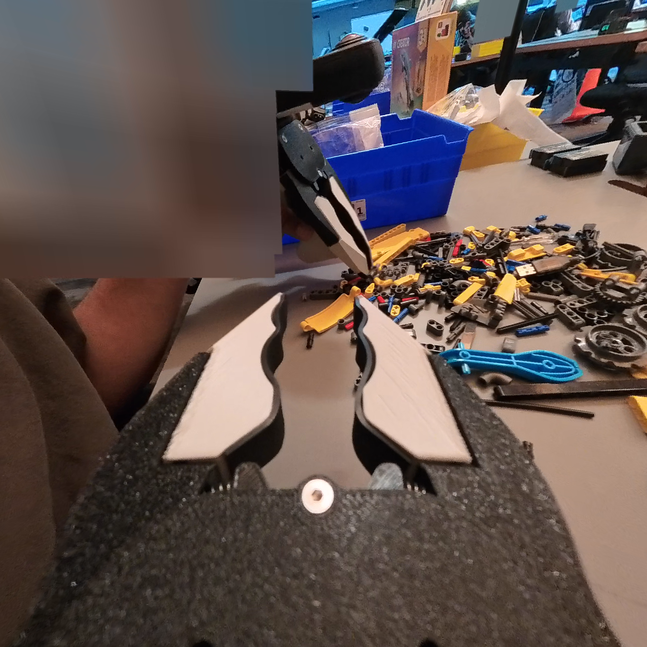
- Given the point at (20, 377) and the point at (260, 426), return the one closer to the camera.
= point at (260, 426)
- Q: distance between the point at (260, 426) and the point at (370, 73), in inches? Number only.
= 8.8
- How far is the point at (508, 430) from where the picture was taken, in inches? Number only.
= 2.7
- Nearer to camera: the point at (551, 48), or the point at (51, 537)?
= point at (51, 537)
- Report the depth value at the point at (370, 73). Give it in inches. Number only.
= 7.0
